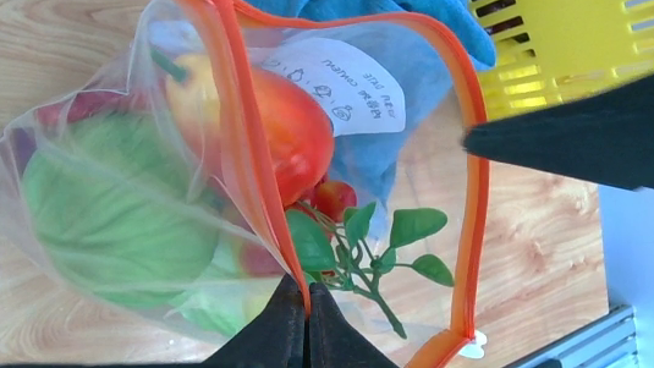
remaining TCP advance to the white label near 318,67: 8.9 cm
the white label near 318,67 lateral position vs fingertips: right: 0.3 cm
